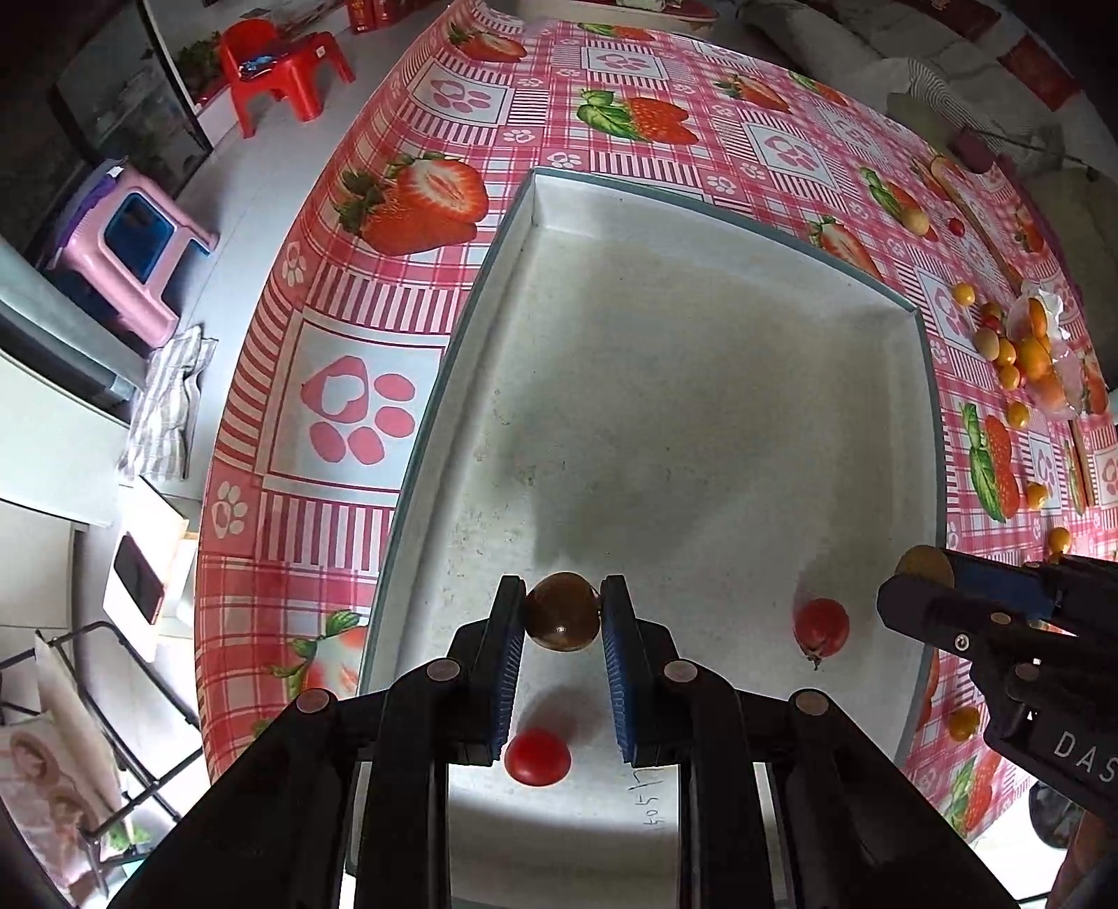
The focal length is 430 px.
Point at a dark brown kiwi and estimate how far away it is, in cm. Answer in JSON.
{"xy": [562, 610], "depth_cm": 10.7}
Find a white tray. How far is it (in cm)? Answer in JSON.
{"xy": [699, 391], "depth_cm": 17.1}
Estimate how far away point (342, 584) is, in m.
0.14
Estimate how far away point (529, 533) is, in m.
0.15
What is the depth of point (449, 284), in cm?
17.7
